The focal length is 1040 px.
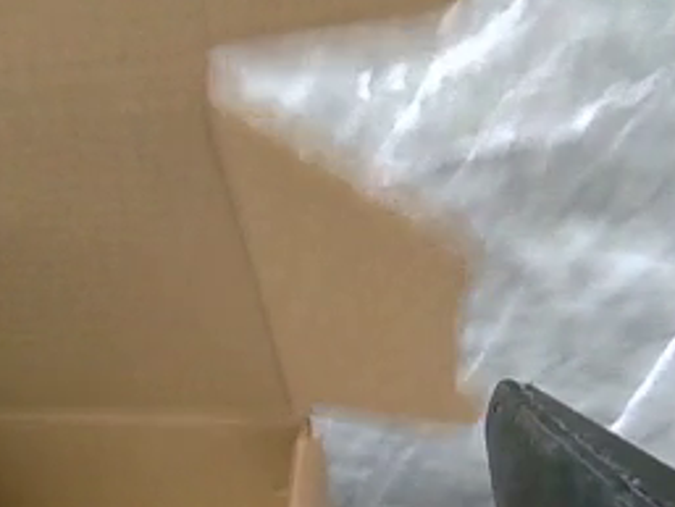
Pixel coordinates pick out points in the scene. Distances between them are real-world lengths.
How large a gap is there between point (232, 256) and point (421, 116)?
155mm

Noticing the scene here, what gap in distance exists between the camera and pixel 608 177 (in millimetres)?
317

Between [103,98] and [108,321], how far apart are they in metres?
0.060

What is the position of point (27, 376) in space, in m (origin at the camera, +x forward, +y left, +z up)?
(0.229, 0.071, -0.028)

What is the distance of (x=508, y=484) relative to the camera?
5.83 inches

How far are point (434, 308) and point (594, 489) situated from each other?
9.1cm

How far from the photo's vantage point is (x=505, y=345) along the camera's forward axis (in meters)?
0.298

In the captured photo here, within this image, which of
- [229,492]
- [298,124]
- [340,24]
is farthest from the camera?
[298,124]

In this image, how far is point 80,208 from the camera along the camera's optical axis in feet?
0.616

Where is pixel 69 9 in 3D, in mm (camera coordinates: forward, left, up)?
(156, 41, 38)

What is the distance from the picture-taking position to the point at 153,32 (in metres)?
0.159

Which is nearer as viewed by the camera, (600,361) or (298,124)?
(600,361)

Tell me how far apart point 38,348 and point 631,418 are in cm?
15.9

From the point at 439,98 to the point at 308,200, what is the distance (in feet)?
0.538

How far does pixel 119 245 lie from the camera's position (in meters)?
0.195

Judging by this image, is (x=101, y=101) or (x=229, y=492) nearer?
(x=101, y=101)

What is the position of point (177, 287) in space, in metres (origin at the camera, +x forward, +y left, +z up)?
(0.203, 0.032, -0.007)

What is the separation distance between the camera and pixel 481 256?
311 millimetres

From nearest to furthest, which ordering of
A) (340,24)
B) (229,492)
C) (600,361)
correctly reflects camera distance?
(340,24)
(229,492)
(600,361)

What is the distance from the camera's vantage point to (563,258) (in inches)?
12.11

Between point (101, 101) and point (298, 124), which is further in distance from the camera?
point (298, 124)

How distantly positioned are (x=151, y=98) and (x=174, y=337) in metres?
0.063

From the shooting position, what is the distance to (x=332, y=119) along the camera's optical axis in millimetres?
340
